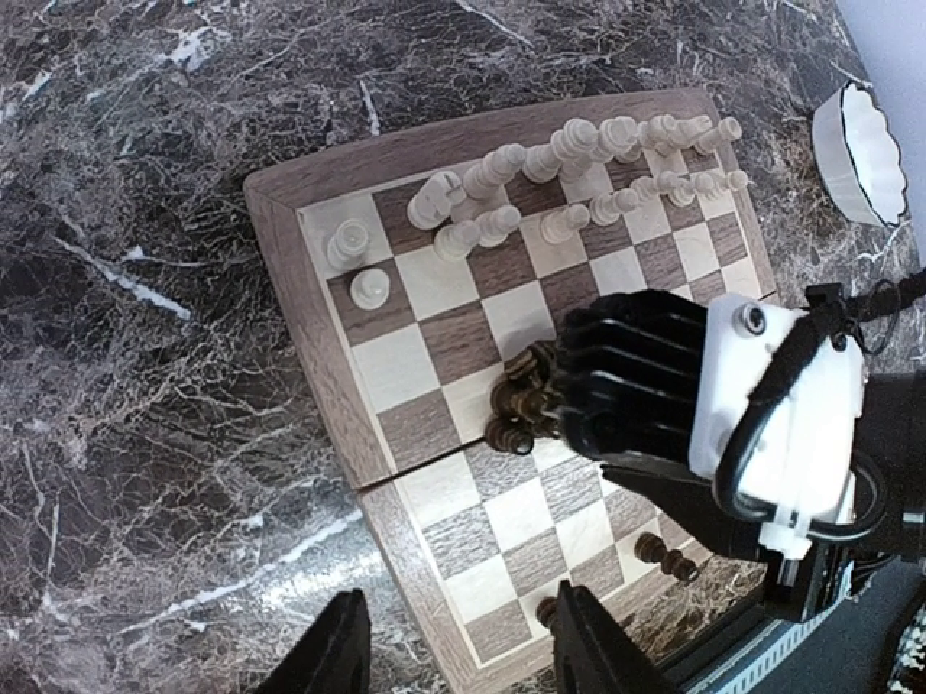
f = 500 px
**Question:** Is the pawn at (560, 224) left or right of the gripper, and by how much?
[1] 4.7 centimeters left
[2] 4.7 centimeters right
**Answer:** 2

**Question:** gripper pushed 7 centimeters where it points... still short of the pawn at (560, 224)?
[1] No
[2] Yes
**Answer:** 2

